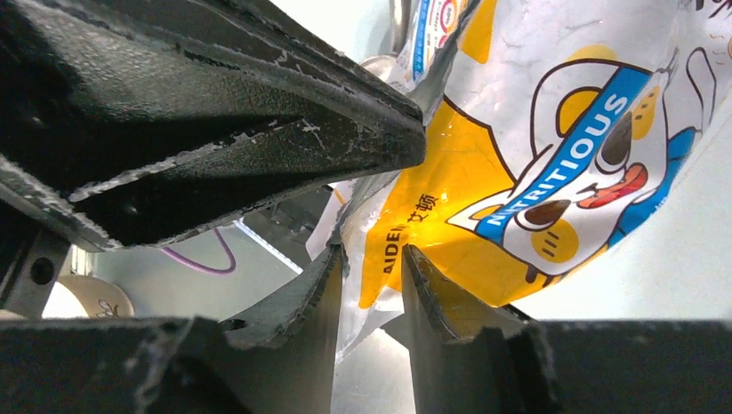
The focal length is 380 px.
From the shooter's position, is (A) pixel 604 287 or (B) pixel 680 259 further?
(A) pixel 604 287

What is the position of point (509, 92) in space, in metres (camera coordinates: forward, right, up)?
(0.132, 0.050, 0.040)

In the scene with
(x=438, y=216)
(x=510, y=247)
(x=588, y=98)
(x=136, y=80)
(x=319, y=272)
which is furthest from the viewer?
(x=510, y=247)

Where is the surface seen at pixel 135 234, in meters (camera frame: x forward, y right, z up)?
(0.095, -0.057, -0.007)

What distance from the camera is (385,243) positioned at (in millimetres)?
172

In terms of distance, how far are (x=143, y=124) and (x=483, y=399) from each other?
0.265 ft

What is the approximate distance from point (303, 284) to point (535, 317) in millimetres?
342

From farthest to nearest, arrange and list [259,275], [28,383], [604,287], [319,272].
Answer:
[259,275] → [604,287] → [319,272] → [28,383]

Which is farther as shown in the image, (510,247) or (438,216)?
(510,247)

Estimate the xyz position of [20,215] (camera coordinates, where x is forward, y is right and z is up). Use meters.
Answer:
(0.083, -0.074, -0.002)

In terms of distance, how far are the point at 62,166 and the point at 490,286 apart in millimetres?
171

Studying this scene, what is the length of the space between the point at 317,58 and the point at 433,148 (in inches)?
2.80

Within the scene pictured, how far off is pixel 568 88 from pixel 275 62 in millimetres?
109

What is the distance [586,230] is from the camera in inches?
7.33

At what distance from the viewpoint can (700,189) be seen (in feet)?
0.946

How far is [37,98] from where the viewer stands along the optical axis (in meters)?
0.072

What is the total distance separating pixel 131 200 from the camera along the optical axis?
0.094 meters

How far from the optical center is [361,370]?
49.8 centimetres

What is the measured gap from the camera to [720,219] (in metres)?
0.287

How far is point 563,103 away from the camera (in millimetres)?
135

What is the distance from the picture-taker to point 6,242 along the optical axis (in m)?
0.080

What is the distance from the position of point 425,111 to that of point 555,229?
101 millimetres

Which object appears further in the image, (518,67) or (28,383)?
(518,67)
